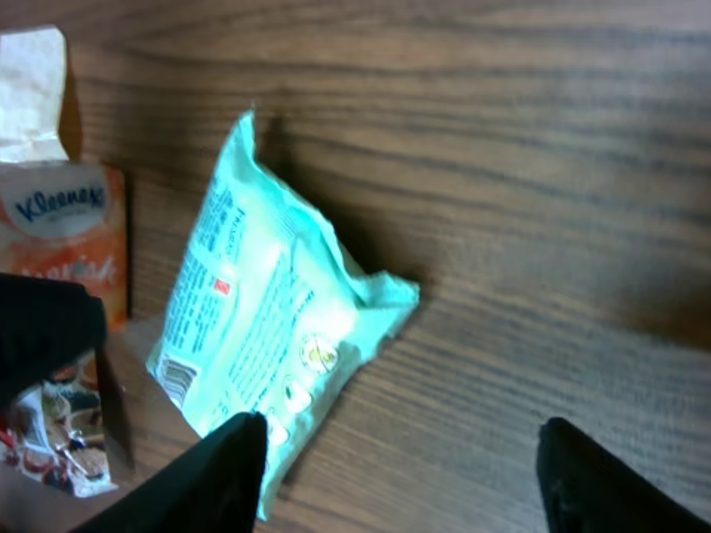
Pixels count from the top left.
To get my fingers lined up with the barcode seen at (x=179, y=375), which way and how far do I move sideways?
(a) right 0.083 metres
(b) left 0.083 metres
(b) left 0.083 metres
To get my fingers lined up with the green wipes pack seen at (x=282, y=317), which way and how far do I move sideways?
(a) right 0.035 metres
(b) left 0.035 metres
(b) left 0.035 metres
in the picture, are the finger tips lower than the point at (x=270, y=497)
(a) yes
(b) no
(b) no
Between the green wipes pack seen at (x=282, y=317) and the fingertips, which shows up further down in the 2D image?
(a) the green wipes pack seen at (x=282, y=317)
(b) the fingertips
(b) the fingertips
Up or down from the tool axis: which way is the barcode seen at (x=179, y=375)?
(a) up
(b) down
(b) down
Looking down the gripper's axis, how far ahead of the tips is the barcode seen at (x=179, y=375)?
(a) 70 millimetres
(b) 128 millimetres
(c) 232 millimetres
(a) 70 millimetres
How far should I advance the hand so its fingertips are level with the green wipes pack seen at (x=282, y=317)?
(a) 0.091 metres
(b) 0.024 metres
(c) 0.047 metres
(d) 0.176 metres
(c) 0.047 metres
